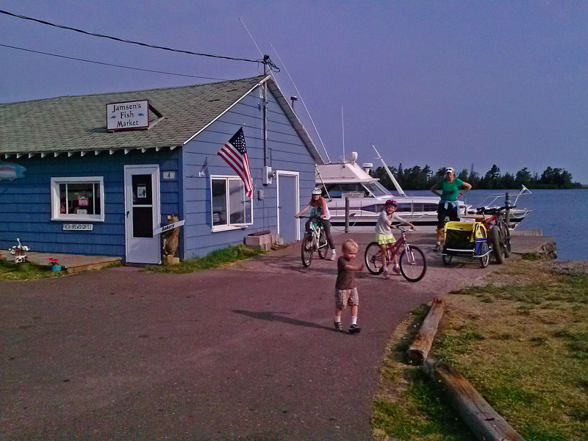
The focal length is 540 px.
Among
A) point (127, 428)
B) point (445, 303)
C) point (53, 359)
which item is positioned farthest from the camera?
point (445, 303)

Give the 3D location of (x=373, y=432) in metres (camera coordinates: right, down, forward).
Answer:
(0.60, 1.60, 4.06)

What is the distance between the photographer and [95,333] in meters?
6.88

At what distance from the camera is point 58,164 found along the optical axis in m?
13.6

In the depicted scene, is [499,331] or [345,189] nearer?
[499,331]

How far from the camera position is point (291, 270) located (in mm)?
11641

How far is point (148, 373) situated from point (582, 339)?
15.6 feet

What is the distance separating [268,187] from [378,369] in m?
10.8

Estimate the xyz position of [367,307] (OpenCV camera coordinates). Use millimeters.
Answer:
(1109, 1320, 8141)

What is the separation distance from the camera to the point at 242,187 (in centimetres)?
1455

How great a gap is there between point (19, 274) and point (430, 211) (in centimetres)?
1569

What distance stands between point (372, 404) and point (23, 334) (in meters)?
4.68

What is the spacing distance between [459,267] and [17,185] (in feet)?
37.4

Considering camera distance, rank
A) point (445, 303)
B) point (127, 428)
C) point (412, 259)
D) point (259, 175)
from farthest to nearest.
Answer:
point (259, 175) → point (412, 259) → point (445, 303) → point (127, 428)

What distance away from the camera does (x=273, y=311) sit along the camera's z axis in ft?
26.1

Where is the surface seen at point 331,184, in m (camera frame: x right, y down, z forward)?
(1.69, -1.62, 24.39)

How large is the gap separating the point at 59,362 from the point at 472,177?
6201 cm

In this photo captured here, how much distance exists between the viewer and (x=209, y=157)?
13008mm

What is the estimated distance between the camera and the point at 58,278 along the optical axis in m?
11.2

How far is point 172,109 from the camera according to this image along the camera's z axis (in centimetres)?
1440

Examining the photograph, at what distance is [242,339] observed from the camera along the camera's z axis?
6465 mm

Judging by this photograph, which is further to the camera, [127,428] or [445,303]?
[445,303]

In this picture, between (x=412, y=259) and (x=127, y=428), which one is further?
(x=412, y=259)
